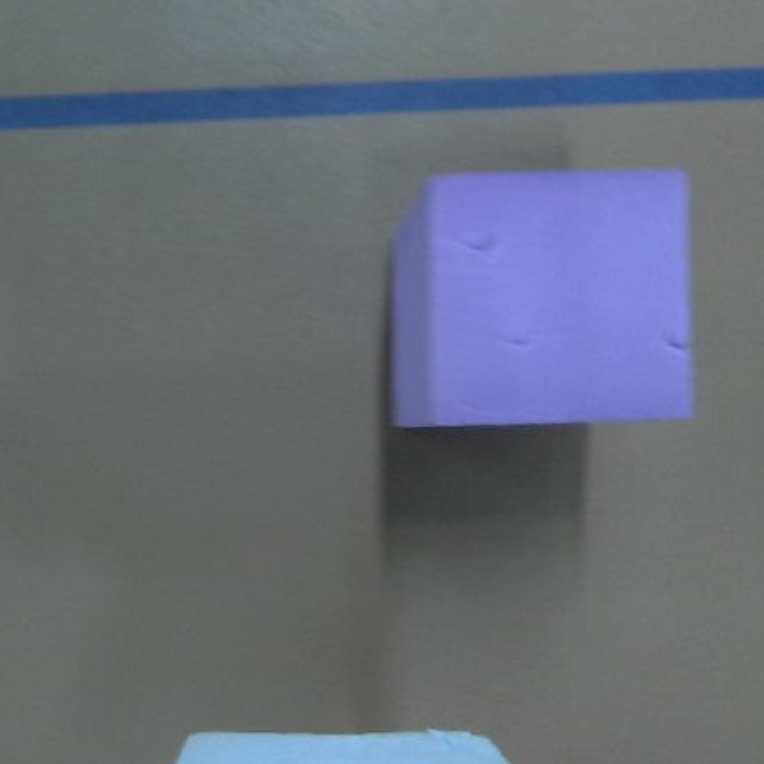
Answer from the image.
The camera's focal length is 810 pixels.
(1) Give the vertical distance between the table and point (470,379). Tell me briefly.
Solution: Its height is 6.1cm.
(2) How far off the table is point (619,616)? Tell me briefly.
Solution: It's 0.0cm up.
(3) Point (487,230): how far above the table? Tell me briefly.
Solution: It's 6.0cm up.
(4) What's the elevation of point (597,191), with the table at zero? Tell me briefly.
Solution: Its height is 6.0cm.
